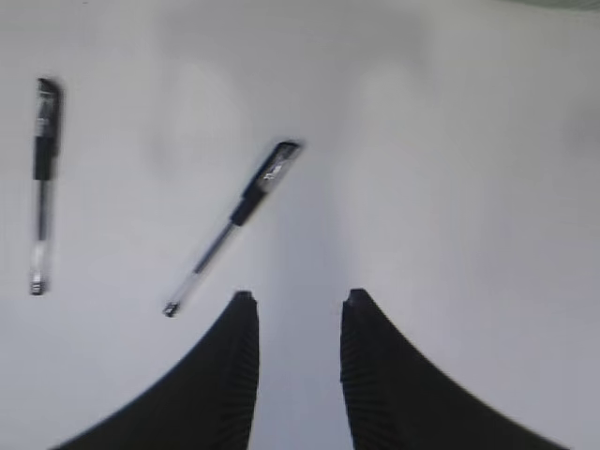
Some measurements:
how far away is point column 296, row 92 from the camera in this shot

11.9 inches.

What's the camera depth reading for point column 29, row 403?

14.0 inches.

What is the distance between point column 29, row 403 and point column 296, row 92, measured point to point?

12.2 inches.

